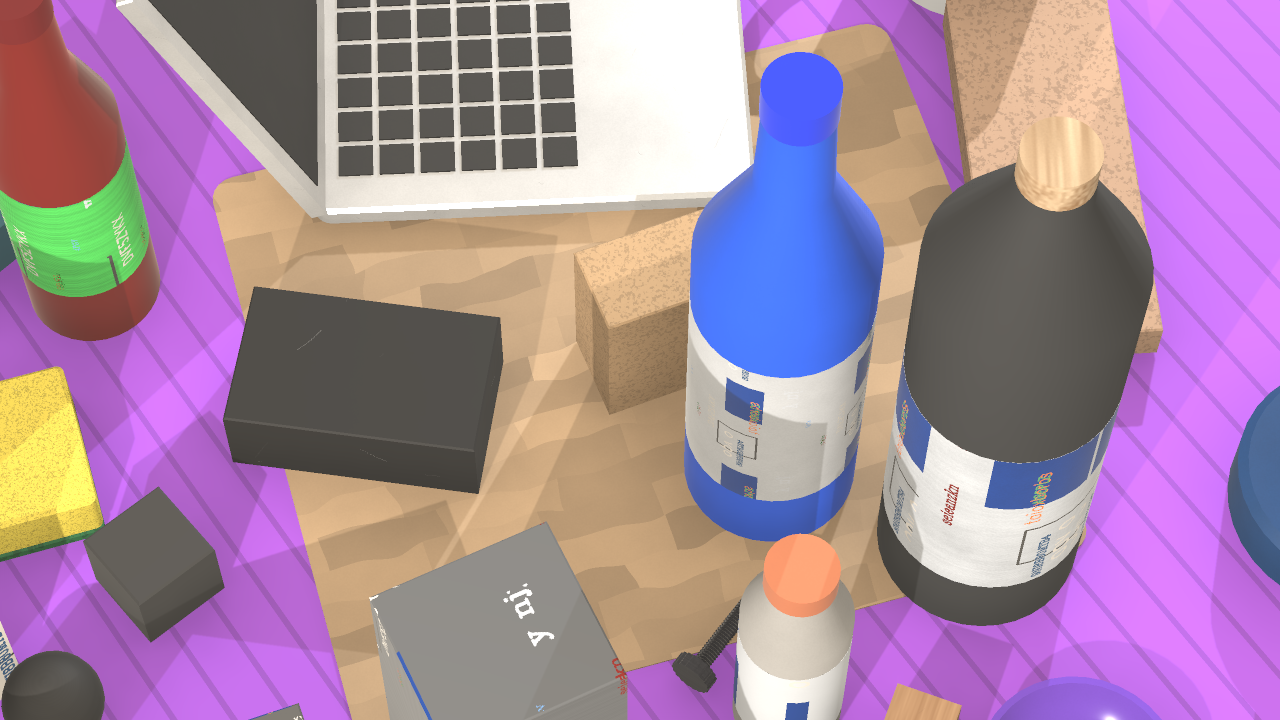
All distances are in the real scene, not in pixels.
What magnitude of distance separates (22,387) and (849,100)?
0.410 m

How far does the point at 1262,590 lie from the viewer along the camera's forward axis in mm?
1381

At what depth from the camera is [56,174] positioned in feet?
4.325

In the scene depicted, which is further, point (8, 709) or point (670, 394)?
point (670, 394)

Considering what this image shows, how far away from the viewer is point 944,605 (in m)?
1.362

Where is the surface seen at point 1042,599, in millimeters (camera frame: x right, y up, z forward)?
(174, -103, 1368)

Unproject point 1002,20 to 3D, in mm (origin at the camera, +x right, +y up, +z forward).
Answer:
(172, 161, 1500)

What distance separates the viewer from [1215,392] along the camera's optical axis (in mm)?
1429

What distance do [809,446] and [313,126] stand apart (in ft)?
0.997

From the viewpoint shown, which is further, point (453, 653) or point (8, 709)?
point (8, 709)

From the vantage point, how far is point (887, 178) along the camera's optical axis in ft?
4.863

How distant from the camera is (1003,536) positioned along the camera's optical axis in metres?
1.293

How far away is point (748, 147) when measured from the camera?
1.476m

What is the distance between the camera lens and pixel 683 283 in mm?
1363

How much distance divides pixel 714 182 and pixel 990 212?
1.082 feet

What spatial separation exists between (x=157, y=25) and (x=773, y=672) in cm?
37.2

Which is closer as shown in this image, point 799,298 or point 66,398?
point 799,298
